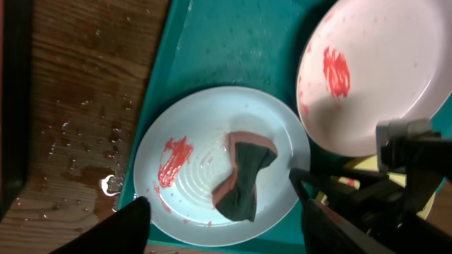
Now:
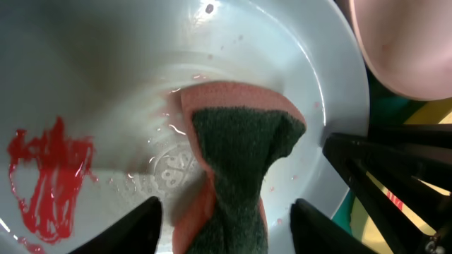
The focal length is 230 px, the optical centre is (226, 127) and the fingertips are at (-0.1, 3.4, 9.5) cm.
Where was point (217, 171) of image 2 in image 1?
[240, 167]
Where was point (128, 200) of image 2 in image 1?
[198, 175]
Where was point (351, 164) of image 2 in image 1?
[299, 183]
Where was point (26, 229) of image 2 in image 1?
[157, 178]
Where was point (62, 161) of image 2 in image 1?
[180, 152]
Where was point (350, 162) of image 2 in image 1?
[298, 182]
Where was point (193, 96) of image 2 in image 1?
[236, 136]
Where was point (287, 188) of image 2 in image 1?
[270, 189]
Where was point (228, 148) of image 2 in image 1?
[246, 158]
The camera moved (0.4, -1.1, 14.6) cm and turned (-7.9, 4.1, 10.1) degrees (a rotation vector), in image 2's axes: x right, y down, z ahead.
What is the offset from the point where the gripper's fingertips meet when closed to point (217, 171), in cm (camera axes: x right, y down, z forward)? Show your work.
Same point in image 1: (240, 167)
Lens distortion: small
With the camera's turn undone = (240, 167) rotated by (7.9, -4.1, -10.1) degrees = (227, 133)
Disparity in y = 133 - 171 = -38 px
Pixels from centre = 133 - 127 = 6 px
Depth = (focal length * move down - pixels from centre * move ahead) / disparity = (230 * (-1.1) - 6 * 14.6) / (-38) = (-253 - 87.6) / (-38) = -340.6 / (-38) = 9.0 cm
Right of the camera = (x - centre x) * depth / focal length = (217 - 226) * 9.0 / 230 = -0.4 cm
Down from the camera = (y - centre y) * depth / focal length = (171 - 127) * 9.0 / 230 = 1.7 cm
From the fingertips = (right, down, depth) - fingertips = (-0.4, 1.7, 9.0) - (-0.1, 3.4, 9.5) = (-0.3, -1.7, -0.5) cm
Between the fingers? maybe
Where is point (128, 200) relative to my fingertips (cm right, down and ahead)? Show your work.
Same point in image 1: (198, 175)
Lens distortion: small
With the camera's turn undone = (198, 175) rotated by (7.9, -4.1, -10.1) degrees = (188, 149)
Disparity in x = 188 - 128 = 60 px
Pixels from centre = 188 - 226 = -38 px
Depth = (focal length * move right - pixels from centre * move ahead) / disparity = (230 * 0.4 - (-38) * 14.6) / 60 = (92 - (-554.8)) / 60 = 646.8 / 60 = 10.8 cm
Right of the camera = (x - centre x) * depth / focal length = (128 - 226) * 10.8 / 230 = -4.6 cm
Down from the camera = (y - centre y) * depth / focal length = (200 - 127) * 10.8 / 230 = 3.4 cm
From the fingertips = (right, down, depth) - fingertips = (-4.6, 3.4, 10.8) - (-0.1, 3.4, 9.5) = (-4.5, 0.0, 1.3) cm
Between the fingers? maybe
